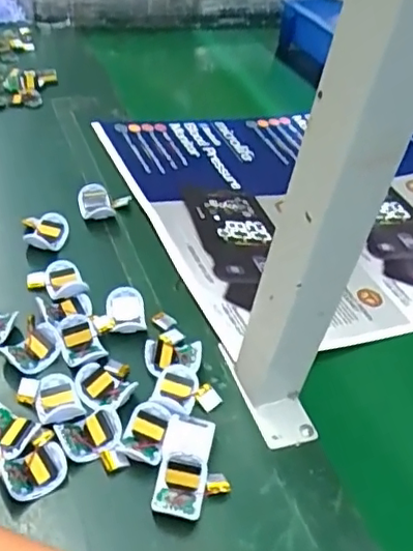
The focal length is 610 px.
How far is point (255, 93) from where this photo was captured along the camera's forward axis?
109.4 cm

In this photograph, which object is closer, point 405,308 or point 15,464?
point 15,464

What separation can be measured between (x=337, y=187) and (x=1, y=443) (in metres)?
0.26

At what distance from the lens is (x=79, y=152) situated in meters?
0.66

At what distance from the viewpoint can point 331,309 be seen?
1.263 ft

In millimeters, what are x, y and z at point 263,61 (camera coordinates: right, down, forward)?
(94, -356, 1036)

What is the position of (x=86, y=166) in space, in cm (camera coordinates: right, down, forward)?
(-12.5, -11.3, 62.9)

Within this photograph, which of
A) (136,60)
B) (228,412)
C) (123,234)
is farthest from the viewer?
(136,60)

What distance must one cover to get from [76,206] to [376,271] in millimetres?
294

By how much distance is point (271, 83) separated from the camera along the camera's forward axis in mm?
1071

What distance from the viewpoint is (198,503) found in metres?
0.38

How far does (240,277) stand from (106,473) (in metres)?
0.23

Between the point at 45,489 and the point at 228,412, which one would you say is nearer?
the point at 45,489

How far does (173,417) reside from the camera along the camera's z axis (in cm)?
41.3

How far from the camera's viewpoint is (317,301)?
377 mm

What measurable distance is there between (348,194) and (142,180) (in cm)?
35.2

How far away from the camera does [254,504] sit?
1.296 feet

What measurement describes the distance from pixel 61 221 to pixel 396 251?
336mm

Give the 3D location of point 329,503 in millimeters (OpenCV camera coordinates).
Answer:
(79, 148, 400)

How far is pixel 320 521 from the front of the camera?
0.39 m

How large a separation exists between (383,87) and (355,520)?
266 millimetres

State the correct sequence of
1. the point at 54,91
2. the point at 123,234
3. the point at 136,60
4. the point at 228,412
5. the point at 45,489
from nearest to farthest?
the point at 45,489 → the point at 228,412 → the point at 123,234 → the point at 54,91 → the point at 136,60

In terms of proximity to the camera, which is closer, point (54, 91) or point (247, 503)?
point (247, 503)
